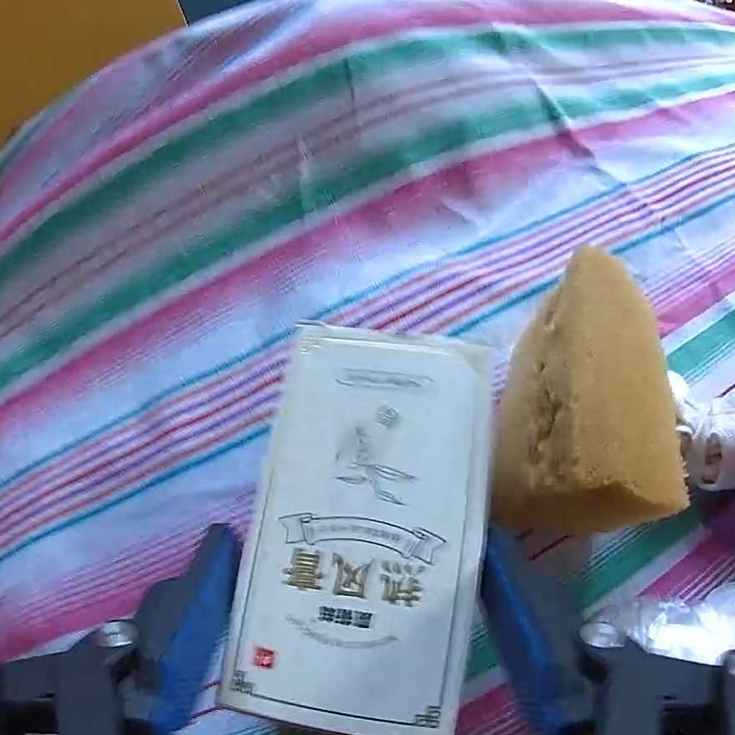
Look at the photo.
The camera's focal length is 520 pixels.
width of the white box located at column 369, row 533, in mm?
53 millimeters
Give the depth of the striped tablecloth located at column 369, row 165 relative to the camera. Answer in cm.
20.0 centimeters
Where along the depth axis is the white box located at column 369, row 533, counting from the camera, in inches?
4.4 inches
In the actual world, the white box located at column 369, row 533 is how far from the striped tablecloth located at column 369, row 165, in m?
0.155 meters
